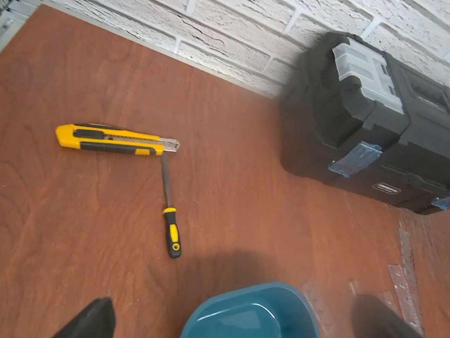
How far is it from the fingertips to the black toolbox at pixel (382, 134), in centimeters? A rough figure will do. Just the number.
36
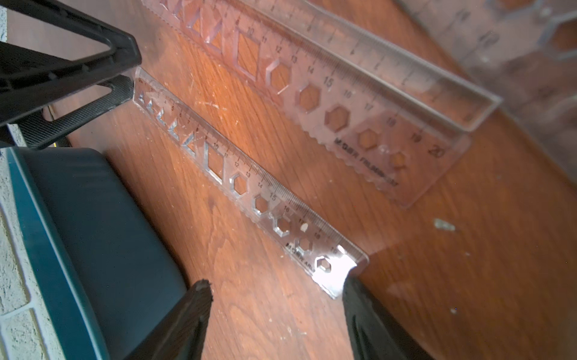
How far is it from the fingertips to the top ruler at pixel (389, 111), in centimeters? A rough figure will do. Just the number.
9
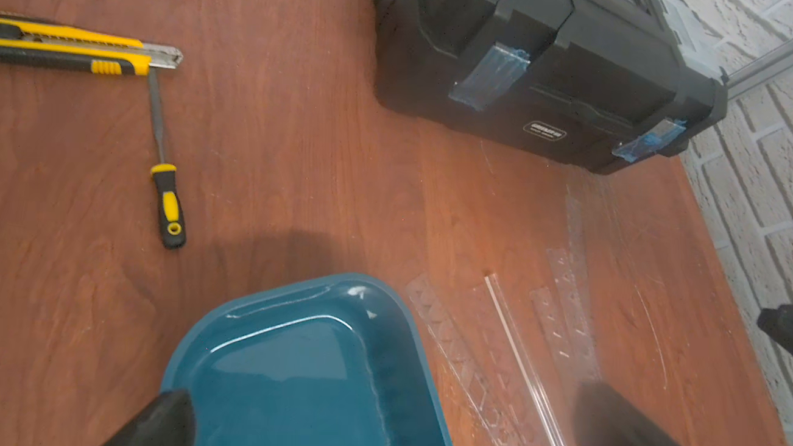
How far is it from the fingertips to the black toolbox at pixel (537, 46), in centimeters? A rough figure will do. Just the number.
34
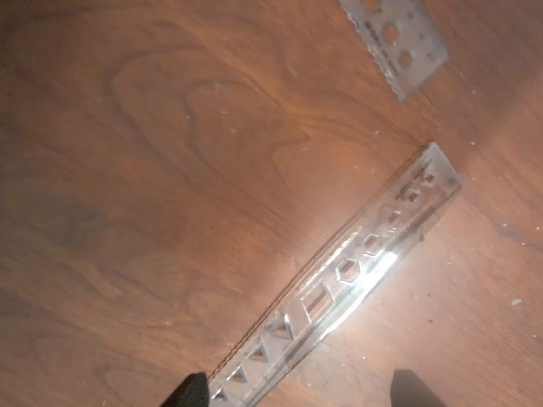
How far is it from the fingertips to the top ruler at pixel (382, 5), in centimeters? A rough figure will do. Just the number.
15
